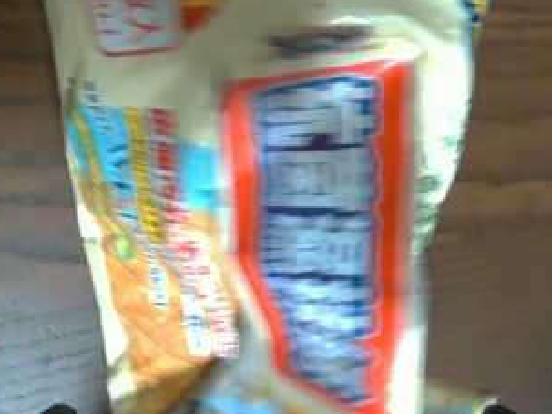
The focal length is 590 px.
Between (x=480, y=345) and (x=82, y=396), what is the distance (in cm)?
16.9

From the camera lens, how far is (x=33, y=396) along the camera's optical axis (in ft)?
0.594

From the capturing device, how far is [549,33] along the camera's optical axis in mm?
243

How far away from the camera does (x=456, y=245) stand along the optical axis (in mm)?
243

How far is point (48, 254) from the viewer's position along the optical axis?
0.176m

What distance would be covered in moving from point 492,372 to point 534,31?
0.148 meters

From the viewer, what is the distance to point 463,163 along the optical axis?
0.777ft

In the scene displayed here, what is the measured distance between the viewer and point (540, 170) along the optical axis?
0.838 ft

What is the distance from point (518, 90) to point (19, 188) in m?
0.191

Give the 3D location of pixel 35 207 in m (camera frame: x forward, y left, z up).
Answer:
(0.172, 0.070, 0.000)

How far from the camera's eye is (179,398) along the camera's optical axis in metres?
0.176

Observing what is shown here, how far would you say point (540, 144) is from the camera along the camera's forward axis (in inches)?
9.95

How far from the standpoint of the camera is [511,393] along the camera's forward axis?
27.4cm

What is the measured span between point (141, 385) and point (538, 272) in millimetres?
184

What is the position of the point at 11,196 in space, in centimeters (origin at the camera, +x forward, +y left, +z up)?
(16.9, 7.6, 0.3)

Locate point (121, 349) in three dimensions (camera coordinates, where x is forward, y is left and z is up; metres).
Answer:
(0.182, 0.048, -0.044)
